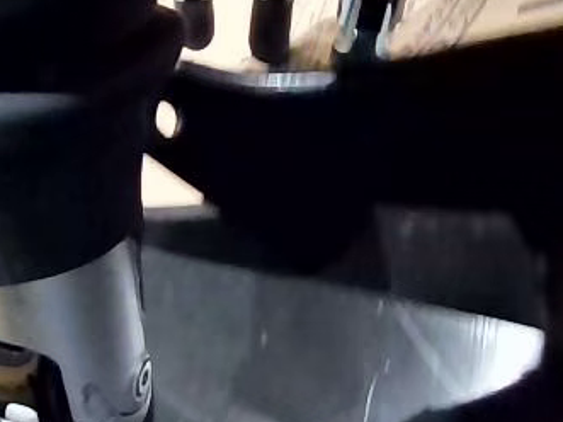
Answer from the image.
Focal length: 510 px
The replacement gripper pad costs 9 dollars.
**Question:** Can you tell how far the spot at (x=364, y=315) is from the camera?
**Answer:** Roughly 9.8 centimetres.

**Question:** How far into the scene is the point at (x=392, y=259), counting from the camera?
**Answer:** Roughly 9.7 centimetres.

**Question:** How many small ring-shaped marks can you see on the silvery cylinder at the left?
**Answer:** One

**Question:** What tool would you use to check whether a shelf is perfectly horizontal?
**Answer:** A spirit level

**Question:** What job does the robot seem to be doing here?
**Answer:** The exact task isn't clear from this blurry close-up.

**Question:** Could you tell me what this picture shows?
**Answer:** It is a blurry close-up with large dark shapes, a silvery and black cylinder on the left, and a shiny grey surface below.

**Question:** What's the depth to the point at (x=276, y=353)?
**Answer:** Roughly 10.6 centimetres.

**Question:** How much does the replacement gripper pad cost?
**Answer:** 9 dollars

